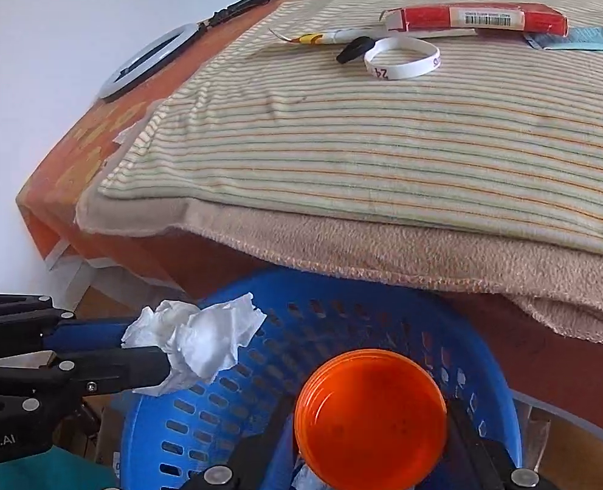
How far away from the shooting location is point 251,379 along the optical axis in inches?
12.30

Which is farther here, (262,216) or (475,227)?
(262,216)

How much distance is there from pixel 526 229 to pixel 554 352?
0.254 ft

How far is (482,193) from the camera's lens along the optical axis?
16.0 cm

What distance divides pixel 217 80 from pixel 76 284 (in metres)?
0.698

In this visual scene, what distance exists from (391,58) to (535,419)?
39.1cm

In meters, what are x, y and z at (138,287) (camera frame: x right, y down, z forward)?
(-0.353, 0.079, 0.747)

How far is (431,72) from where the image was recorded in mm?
242

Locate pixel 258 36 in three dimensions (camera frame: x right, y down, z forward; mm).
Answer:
(-66, -273, 434)

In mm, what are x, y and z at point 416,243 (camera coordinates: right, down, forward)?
(50, -1, 160)

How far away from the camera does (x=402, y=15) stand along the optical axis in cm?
25.3

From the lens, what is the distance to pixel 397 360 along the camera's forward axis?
0.111 m

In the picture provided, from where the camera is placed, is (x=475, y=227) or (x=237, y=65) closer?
(x=475, y=227)

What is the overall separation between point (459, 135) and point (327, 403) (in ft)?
0.524

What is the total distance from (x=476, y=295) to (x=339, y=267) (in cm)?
6.5

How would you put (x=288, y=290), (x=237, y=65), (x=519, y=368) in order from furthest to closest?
(x=237, y=65) → (x=288, y=290) → (x=519, y=368)

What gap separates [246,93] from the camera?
1.018 ft

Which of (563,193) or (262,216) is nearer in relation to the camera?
(563,193)

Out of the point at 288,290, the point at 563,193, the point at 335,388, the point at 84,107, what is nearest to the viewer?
the point at 335,388

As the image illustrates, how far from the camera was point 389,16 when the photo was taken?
0.852ft

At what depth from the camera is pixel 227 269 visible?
1.081 feet

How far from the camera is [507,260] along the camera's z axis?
13.6cm

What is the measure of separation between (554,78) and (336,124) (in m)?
0.158
